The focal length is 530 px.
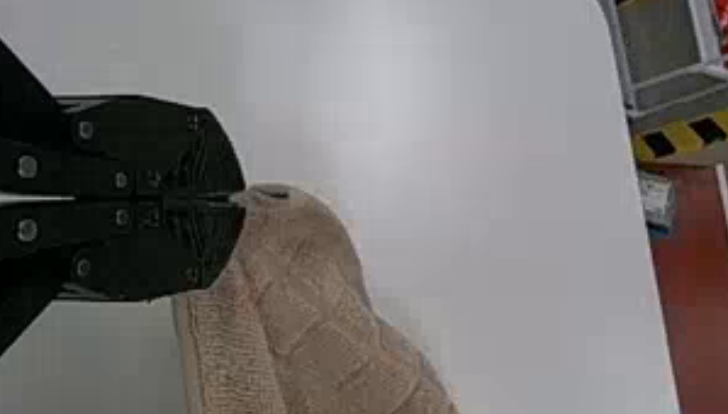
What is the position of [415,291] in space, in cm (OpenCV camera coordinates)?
(3.1, 5.0, 31.1)

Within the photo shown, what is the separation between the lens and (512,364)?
13.55 inches

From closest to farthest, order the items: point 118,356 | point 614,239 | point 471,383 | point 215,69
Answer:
point 118,356 → point 215,69 → point 471,383 → point 614,239

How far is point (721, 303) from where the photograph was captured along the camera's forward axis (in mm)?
2250

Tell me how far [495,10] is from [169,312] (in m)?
0.318

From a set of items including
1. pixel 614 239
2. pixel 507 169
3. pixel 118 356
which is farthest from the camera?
pixel 614 239

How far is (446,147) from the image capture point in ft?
1.139

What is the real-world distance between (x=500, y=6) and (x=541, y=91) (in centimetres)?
7.6

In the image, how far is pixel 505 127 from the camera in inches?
15.13

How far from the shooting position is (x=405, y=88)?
33.7 centimetres

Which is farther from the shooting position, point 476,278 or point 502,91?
point 502,91

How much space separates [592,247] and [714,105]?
1.721 m

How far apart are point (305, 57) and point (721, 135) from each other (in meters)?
1.946

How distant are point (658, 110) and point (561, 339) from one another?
1.863 meters

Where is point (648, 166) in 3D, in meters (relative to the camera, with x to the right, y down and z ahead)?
(1.208, -0.171, 2.114)

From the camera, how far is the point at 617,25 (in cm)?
199.9

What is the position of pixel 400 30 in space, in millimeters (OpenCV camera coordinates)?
(24, -116, 344)

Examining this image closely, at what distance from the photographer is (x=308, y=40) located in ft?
0.997

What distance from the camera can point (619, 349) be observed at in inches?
16.23

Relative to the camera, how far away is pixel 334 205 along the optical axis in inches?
11.54

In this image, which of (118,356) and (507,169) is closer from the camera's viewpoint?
(118,356)

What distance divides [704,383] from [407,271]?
7.564 feet

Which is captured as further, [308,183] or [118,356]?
[308,183]
